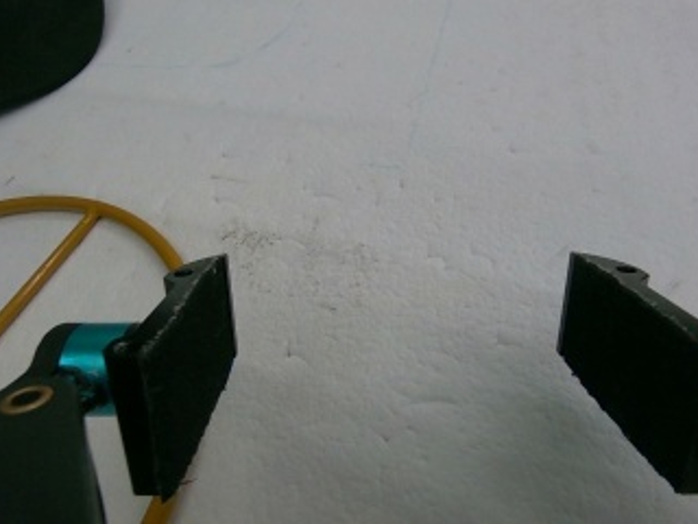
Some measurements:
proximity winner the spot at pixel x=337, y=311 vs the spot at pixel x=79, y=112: The spot at pixel x=337, y=311.
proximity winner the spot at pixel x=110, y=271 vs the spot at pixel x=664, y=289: The spot at pixel x=664, y=289.
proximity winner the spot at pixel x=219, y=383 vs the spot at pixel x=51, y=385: The spot at pixel x=51, y=385.
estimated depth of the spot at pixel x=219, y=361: 90 mm.
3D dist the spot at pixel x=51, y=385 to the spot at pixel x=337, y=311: 78 mm.
